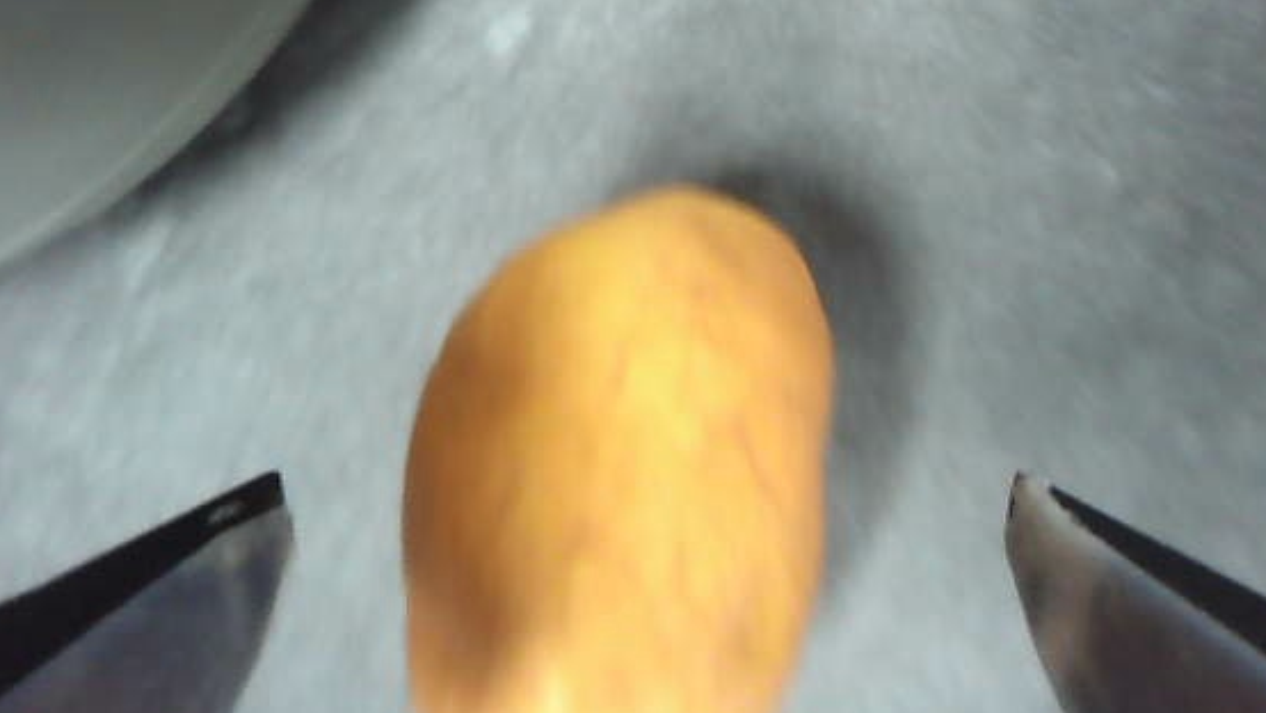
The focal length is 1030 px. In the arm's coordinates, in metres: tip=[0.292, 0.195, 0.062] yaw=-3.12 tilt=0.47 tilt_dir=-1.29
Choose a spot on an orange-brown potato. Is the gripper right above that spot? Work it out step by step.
Orange-brown potato: pixel (613, 515)
Going straight down, the gripper lands at: (652, 499)
Offset right in the picture ≈ -0.004 m
Offset up in the picture ≈ -0.001 m
Picture right, in the arm's axes = (cos(yaw), sin(yaw)) = (cos(-3.12), sin(-3.12)) = (-1.000, -0.022)
Picture up, in the arm's axes = (-sin(yaw), cos(yaw)) = (0.022, -1.000)
Move = offset right × picture right + offset up × picture up = -0.004 × (-1.000, -0.022) + (-0.001) × (0.022, -1.000) = (0.004, 0.001) m
New position = tip + move = (0.292, 0.195) + (0.004, 0.001) = (0.296, 0.196) m
Distance to move = √(0.004² + 0.001²) = 0.004 m
Lined up (within 0.02 m)? 0.004 < 0.02, so yes
